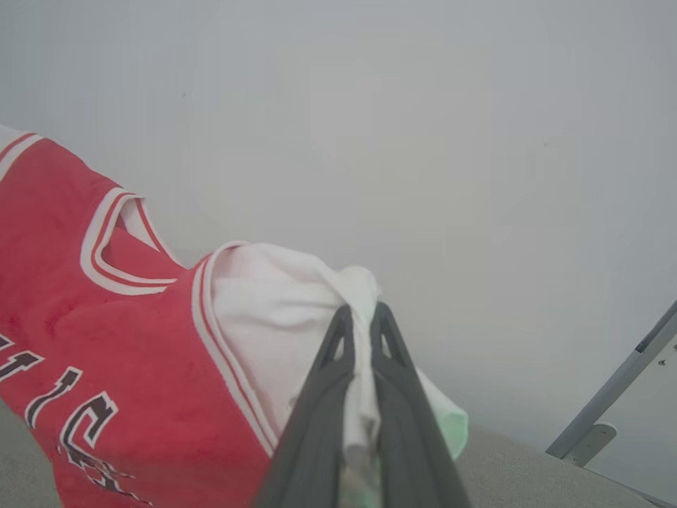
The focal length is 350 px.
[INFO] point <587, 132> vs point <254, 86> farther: point <254, 86>
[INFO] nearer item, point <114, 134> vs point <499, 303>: point <499, 303>
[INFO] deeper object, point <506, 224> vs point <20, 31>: point <20, 31>
